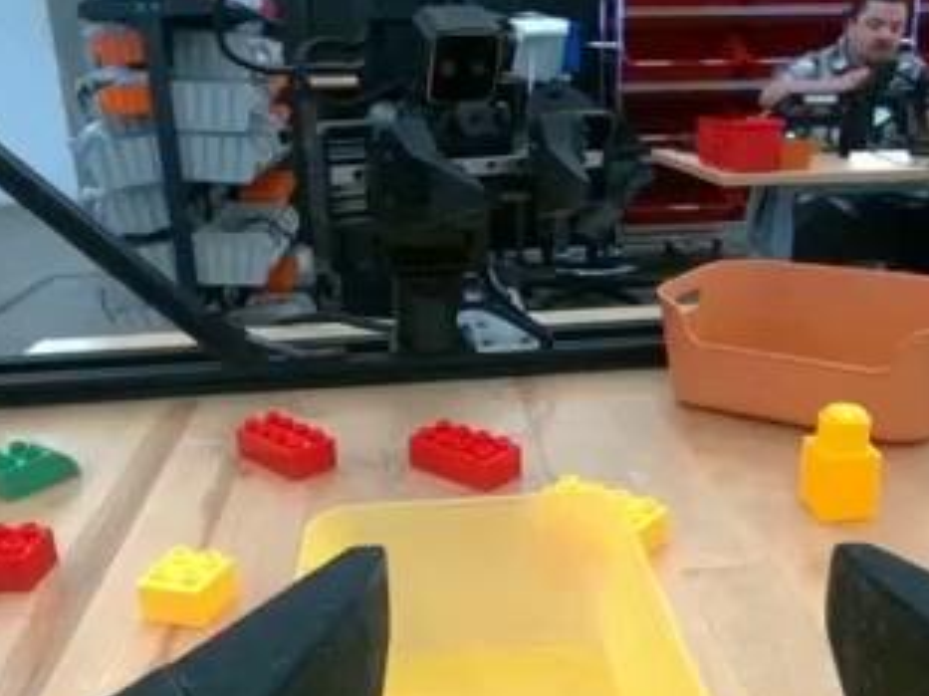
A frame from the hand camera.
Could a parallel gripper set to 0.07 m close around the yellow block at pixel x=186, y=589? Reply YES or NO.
YES
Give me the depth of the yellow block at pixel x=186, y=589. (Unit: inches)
17 in, roughly.
